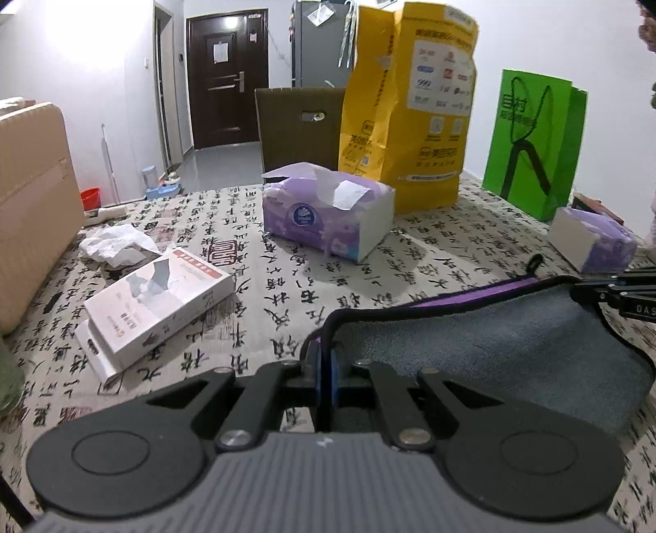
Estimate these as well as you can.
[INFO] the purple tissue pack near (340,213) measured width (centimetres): 8.8
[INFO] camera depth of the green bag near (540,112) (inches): 15.2
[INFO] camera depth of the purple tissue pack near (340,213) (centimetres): 30.1
